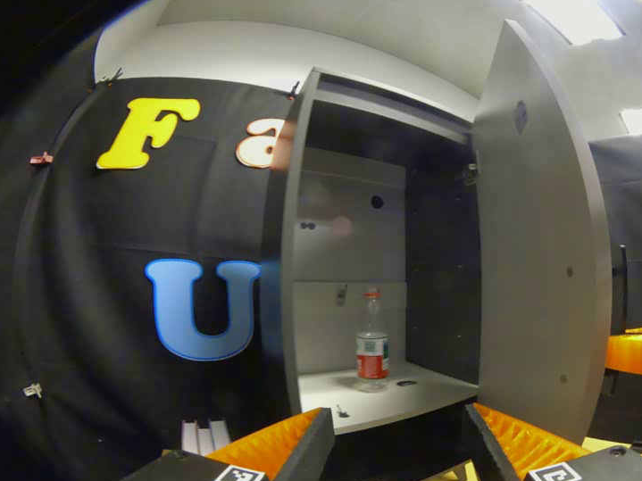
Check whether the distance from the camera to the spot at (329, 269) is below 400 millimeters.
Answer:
No.
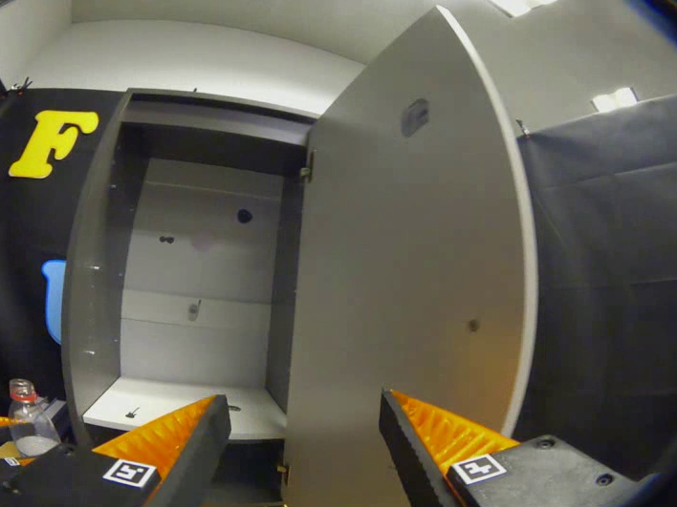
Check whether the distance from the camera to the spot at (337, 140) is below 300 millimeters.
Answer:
No.
